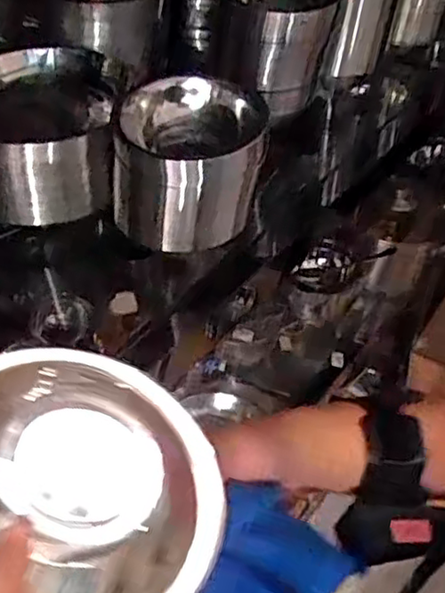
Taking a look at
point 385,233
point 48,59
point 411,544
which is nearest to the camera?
point 411,544

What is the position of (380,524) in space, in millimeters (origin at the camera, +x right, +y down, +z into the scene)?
(93, 137, 400)

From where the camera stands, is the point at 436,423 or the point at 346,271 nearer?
the point at 436,423

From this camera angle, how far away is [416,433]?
417 millimetres

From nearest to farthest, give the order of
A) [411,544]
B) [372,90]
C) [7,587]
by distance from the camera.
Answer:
[7,587] < [411,544] < [372,90]

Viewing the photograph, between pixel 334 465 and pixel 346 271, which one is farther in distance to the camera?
pixel 346 271

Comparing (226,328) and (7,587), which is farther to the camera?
(226,328)

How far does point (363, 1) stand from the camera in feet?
2.58

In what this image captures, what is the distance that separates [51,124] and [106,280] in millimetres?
398

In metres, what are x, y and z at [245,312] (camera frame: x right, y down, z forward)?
(0.035, 0.028, 1.080)

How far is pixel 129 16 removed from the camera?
722 mm

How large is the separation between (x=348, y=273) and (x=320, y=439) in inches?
30.85

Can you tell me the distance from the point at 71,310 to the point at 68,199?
460 mm

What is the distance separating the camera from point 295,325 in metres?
1.20

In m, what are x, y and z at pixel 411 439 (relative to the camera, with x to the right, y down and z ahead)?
(0.115, 0.089, 0.416)

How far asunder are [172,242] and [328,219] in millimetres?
677

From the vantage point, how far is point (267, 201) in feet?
4.03

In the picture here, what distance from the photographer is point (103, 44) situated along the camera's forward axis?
0.74 metres

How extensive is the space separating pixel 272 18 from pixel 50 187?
0.29 m

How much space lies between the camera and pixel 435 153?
137.9 centimetres

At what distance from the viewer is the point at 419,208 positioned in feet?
4.12

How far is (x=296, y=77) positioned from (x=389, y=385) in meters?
1.07

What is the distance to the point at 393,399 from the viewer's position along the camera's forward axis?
1705 millimetres
